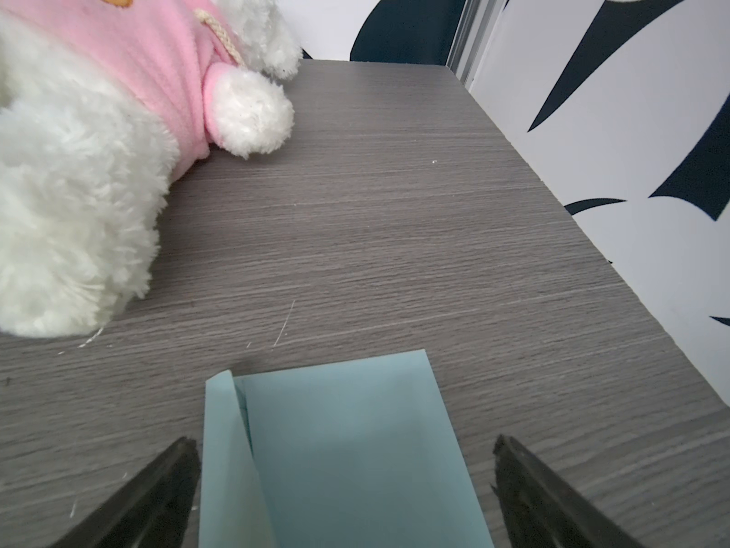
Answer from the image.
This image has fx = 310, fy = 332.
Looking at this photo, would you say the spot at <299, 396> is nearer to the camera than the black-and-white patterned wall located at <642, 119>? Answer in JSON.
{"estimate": true}
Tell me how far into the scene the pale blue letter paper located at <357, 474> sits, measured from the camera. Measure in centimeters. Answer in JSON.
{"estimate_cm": 13}
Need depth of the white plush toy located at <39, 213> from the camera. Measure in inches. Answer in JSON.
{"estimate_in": 4}
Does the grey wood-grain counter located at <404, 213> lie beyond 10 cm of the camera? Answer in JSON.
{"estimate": true}
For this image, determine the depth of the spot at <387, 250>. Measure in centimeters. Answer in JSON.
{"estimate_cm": 20}
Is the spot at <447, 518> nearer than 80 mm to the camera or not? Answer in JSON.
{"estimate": false}
